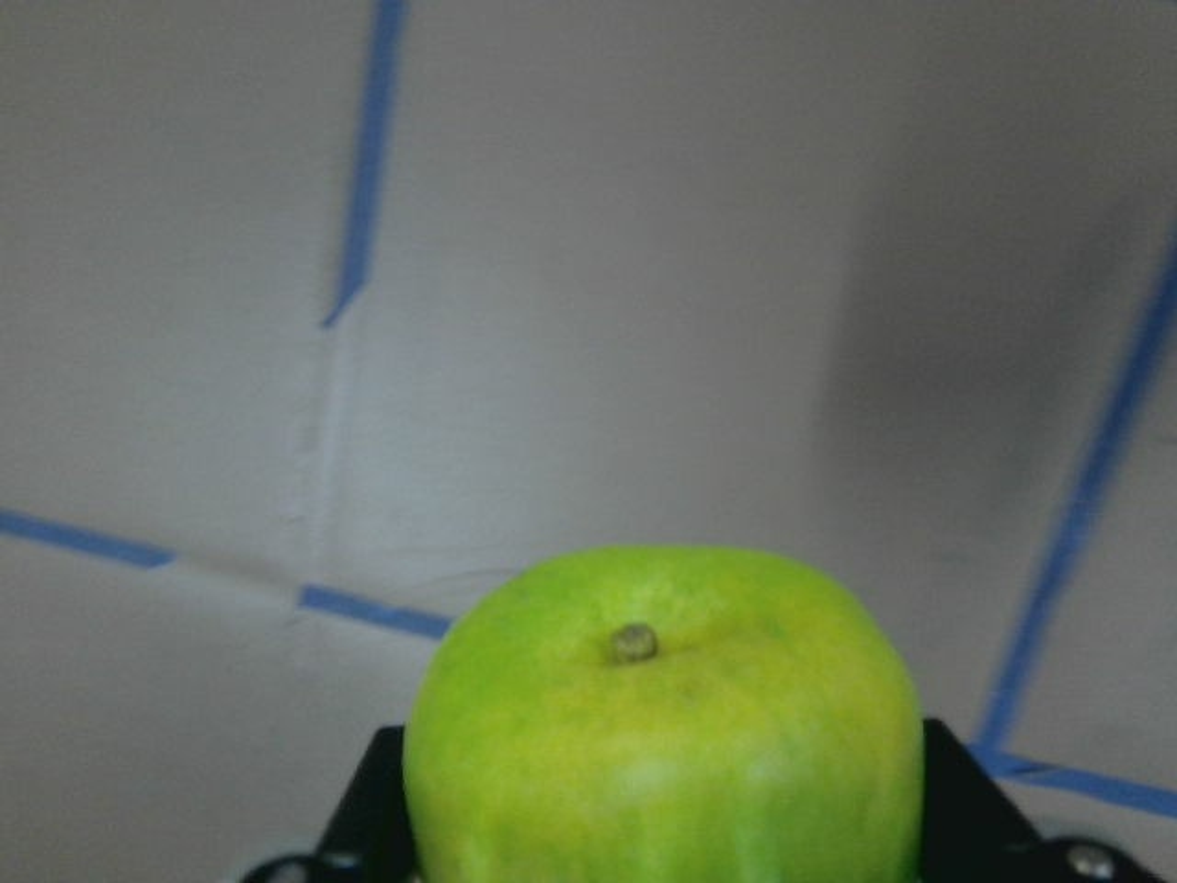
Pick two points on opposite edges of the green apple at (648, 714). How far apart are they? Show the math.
Real size ≈ 8.9 cm
Endpoints: (411, 714), (920, 714)
Size in the image = 920 - 411 = 509 px
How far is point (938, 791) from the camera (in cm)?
13.2
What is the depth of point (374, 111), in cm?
26.5
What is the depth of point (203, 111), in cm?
27.3
